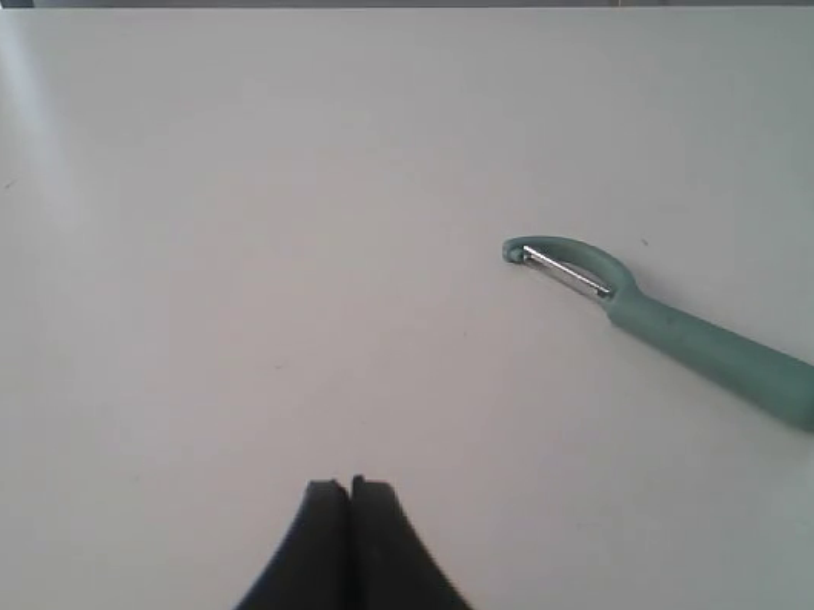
the peeler at (x=790, y=387) offset from gripper (L/R):
16.8 cm to the right.
